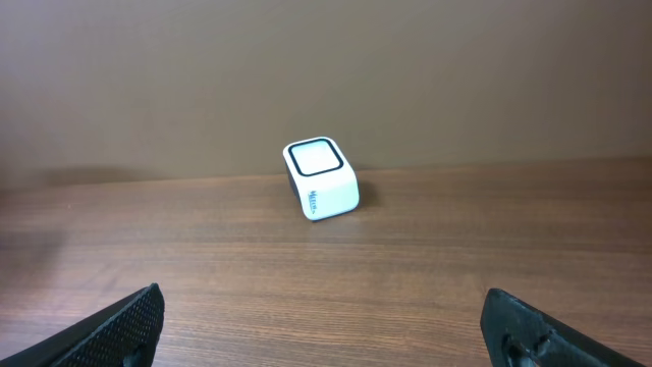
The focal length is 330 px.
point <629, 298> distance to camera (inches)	11.9
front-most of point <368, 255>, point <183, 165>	point <368, 255>
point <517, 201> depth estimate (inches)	18.6
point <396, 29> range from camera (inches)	20.2
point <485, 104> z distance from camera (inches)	21.3
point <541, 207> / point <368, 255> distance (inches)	9.9
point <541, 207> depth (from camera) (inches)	17.6
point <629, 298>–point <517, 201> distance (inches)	7.4
